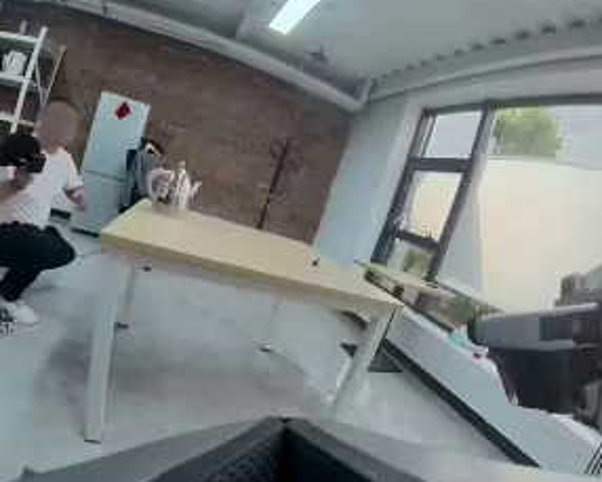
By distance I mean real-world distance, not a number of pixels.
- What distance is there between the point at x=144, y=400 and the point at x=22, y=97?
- 2.9 m.
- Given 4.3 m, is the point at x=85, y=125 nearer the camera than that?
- Yes.
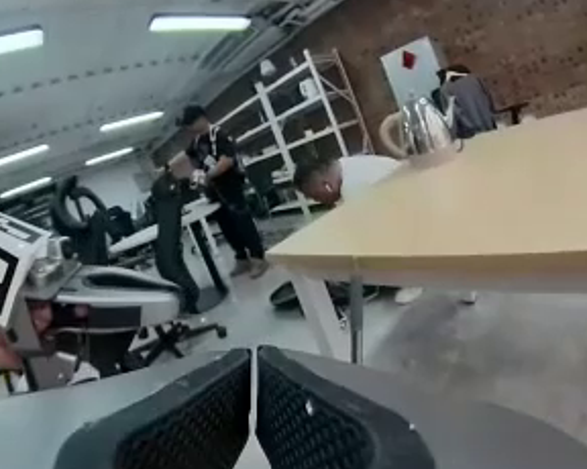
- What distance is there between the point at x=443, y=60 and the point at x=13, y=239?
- 3.2 m.
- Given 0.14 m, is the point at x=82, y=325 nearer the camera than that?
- No.
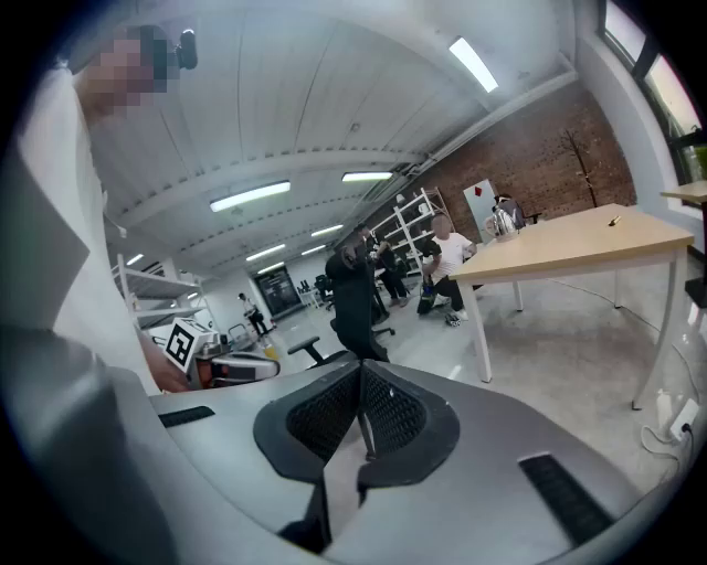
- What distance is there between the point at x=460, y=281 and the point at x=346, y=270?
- 0.6 m.
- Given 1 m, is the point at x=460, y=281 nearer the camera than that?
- Yes.
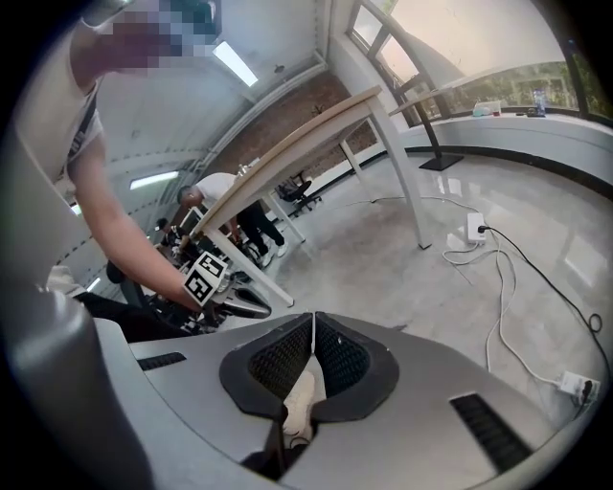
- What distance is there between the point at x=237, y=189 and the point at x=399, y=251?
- 0.8 m.
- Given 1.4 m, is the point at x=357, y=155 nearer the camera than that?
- No.
